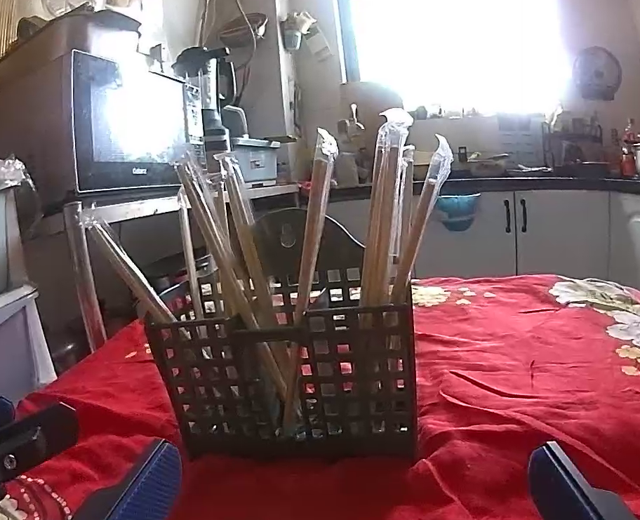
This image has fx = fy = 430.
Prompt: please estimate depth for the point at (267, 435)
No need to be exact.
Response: Around 27 centimeters.

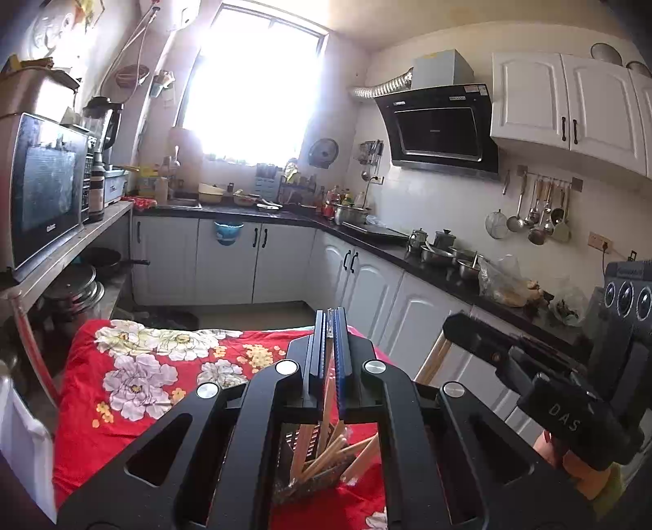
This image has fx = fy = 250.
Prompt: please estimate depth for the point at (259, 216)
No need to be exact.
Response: Around 153 centimeters.

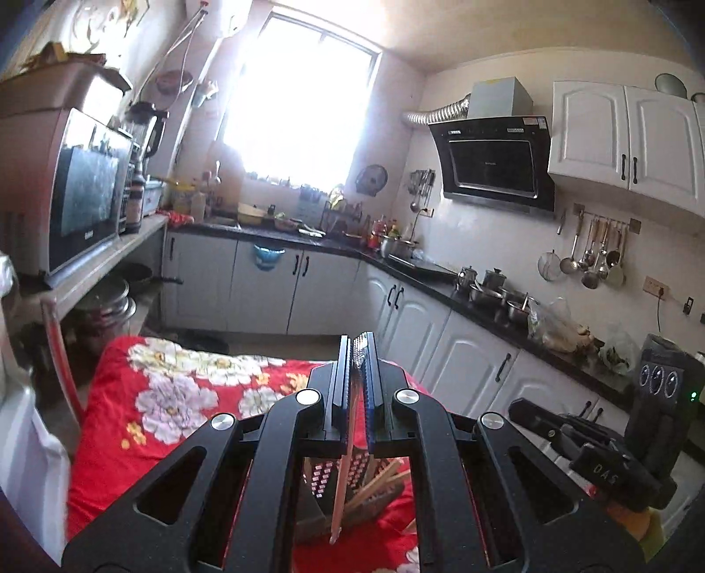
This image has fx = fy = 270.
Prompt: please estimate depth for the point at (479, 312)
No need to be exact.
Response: Around 104 centimeters.

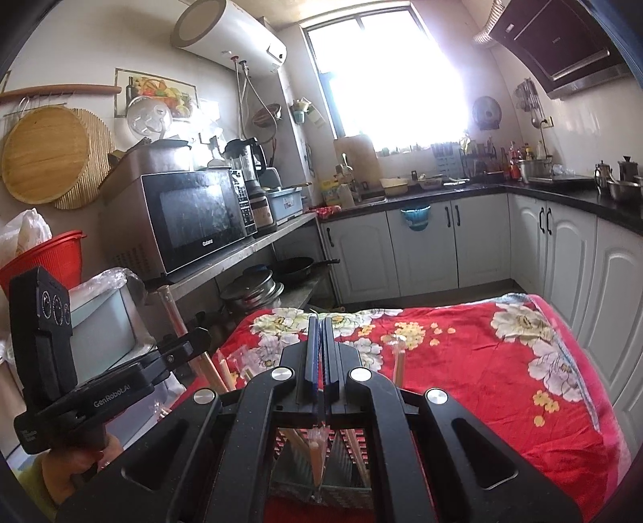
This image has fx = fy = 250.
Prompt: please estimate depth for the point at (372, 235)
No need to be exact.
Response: Around 149 centimeters.

